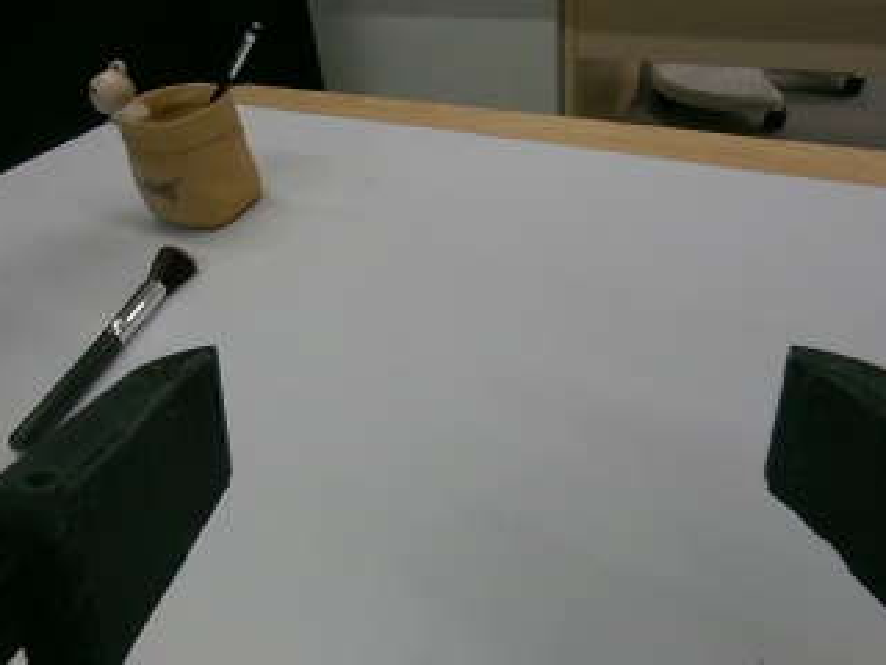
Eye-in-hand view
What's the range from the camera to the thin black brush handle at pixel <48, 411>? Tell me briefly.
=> Roughly 28.3 centimeters from the viewpoint.
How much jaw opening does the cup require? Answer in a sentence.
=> It measures about 7.8 centimeters.
